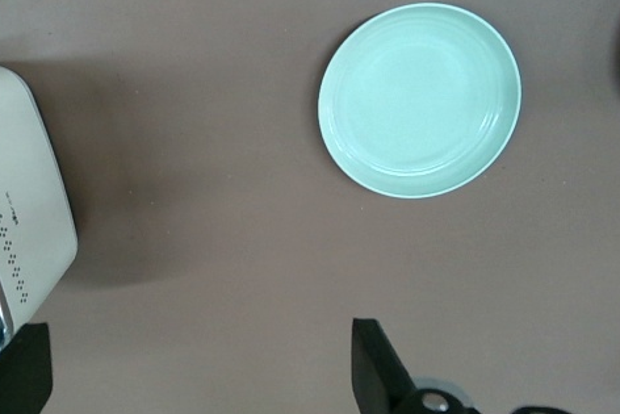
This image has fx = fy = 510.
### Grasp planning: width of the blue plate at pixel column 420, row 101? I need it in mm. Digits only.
200

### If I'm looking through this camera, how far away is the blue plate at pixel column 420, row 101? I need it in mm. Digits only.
524

